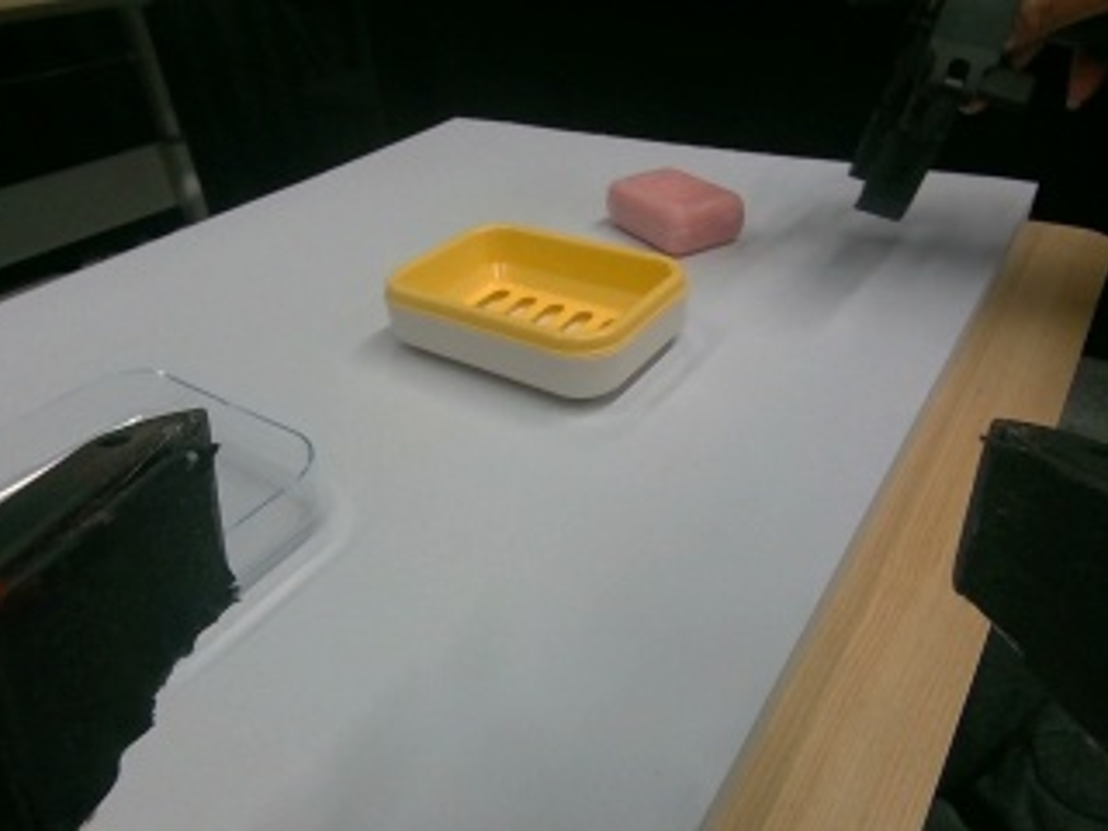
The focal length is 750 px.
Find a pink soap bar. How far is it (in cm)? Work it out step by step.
Location: (669, 206)
Edges: (610, 186), (736, 236)
Span in pixels = √((736 - 610)² + (236 - 186)²) = 136 px
Actual span ≈ 8.4 cm
Depth = focal length × actual span / span in pixels = 750 × 8.4 / 136 = 46.3 cm
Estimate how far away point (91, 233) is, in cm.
171.7
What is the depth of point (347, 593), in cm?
25.0
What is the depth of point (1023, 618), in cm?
8.2
